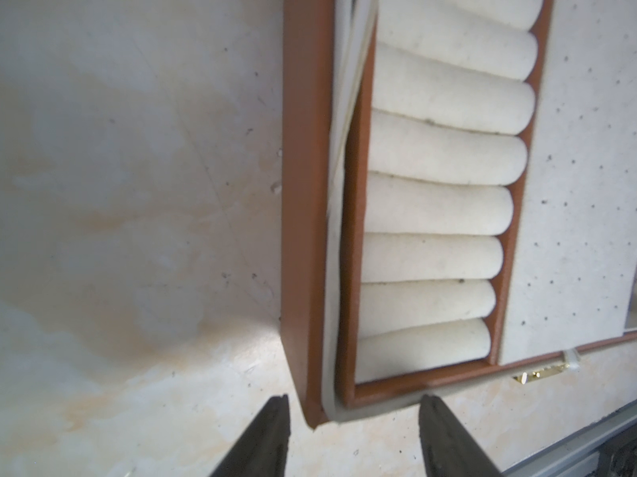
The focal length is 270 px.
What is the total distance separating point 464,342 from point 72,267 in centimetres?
14.2

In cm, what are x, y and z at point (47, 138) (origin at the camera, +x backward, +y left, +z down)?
(-9.8, 8.7, -3.0)

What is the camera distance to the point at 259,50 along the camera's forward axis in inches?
4.37

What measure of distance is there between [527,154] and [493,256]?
0.033 m

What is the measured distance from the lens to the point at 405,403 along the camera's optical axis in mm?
81

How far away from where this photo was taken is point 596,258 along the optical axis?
0.100m

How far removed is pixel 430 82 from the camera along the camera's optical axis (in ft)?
0.221

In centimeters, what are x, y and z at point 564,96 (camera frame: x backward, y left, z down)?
(-8.4, -8.3, -4.5)

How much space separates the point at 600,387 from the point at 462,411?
0.193 m

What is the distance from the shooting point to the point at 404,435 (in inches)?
6.44

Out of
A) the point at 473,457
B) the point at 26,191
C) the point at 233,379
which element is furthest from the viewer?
the point at 233,379

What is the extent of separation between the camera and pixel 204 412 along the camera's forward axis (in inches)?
4.91

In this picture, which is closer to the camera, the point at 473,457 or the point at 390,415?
the point at 473,457

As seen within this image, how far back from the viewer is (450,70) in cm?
6.9

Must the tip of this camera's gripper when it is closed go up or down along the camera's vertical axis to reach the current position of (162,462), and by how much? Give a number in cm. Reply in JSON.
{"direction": "down", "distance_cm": 3.9}

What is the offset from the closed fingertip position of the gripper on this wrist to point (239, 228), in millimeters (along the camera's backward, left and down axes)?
(-26, 42, -58)

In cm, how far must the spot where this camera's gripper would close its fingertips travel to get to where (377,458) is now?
10.4

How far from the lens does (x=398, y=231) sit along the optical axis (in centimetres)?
7.5

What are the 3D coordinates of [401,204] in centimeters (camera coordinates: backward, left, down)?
(-7.2, -2.3, -0.9)

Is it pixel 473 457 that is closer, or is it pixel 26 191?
pixel 473 457

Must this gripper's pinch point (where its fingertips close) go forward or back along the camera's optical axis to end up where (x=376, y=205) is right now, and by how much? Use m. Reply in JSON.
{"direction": "back", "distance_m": 0.023}

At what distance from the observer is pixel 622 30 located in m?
0.085

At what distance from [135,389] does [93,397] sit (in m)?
0.014

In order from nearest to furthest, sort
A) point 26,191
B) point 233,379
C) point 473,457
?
point 473,457, point 26,191, point 233,379

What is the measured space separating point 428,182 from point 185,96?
0.093 m

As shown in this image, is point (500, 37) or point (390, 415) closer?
point (500, 37)

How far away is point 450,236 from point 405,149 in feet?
0.108
